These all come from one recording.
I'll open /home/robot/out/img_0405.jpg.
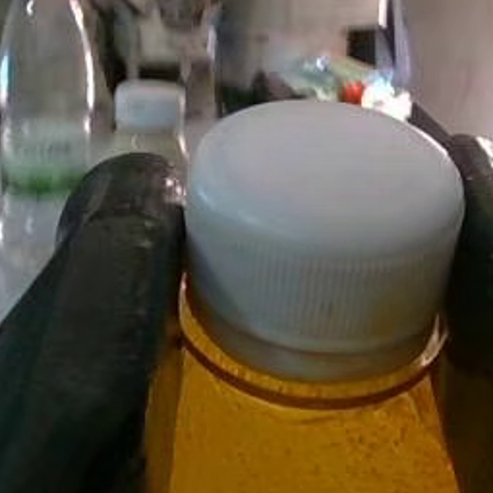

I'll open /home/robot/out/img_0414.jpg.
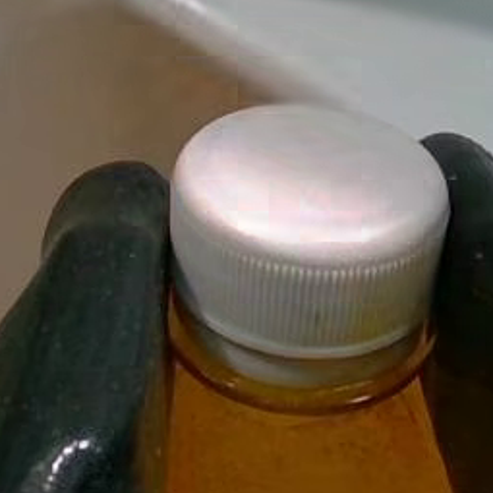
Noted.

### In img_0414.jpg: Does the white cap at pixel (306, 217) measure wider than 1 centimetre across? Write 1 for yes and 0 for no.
1

